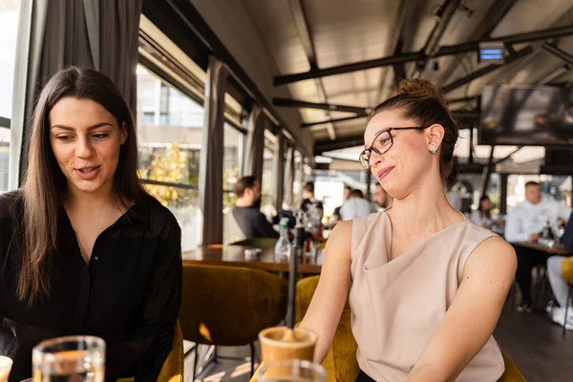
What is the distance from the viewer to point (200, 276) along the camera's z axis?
2592 millimetres

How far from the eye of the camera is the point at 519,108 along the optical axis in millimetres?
7891

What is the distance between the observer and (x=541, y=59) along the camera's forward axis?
34.2ft

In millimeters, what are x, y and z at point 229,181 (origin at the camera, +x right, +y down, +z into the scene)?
(-841, -134, 7293)

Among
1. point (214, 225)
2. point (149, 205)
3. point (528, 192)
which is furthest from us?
point (528, 192)

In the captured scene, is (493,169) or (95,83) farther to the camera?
(493,169)

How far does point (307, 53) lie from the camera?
24.5ft

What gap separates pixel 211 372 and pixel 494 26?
662 centimetres

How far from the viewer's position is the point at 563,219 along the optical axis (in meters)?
6.88

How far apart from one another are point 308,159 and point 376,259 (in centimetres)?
1523

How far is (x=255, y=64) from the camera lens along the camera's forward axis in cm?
688

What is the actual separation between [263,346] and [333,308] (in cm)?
76

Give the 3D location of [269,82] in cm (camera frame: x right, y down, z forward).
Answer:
(-28, -178, 812)

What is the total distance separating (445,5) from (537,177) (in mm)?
11383

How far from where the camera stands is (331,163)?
18.8 meters

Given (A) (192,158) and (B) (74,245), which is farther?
(A) (192,158)

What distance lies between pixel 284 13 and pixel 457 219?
5130 mm

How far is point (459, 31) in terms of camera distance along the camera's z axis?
27.0 ft

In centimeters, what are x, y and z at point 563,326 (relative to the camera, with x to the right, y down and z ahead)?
(289, 141, 513)

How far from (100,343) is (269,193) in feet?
33.8

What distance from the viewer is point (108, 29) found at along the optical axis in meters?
2.60

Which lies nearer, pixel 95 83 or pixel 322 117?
pixel 95 83

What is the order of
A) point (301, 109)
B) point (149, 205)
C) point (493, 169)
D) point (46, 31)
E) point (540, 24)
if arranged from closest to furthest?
point (149, 205) → point (46, 31) → point (540, 24) → point (301, 109) → point (493, 169)
